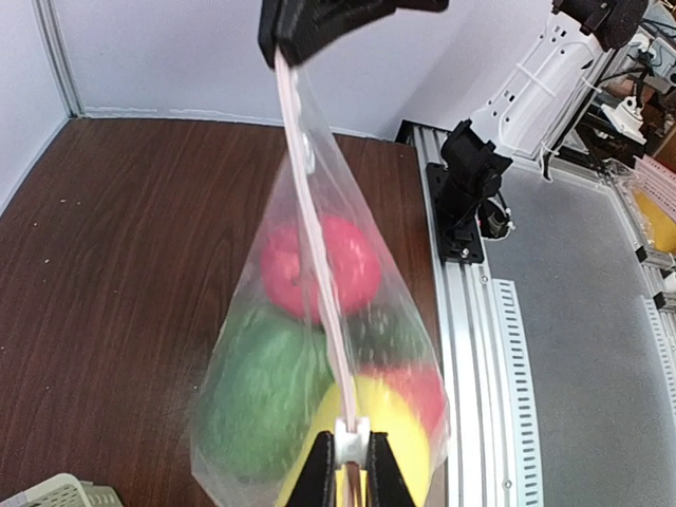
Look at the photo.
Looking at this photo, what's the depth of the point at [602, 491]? Roughly 0.324 m.
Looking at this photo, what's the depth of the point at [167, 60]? Roughly 0.520 m.
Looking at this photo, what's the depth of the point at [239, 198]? Roughly 0.487 m.
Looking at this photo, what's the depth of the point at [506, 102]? Roughly 0.365 m.
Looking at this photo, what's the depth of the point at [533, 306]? Roughly 0.468 m.
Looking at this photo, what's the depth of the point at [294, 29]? Roughly 0.087 m.
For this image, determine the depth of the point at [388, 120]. About 0.645 m.
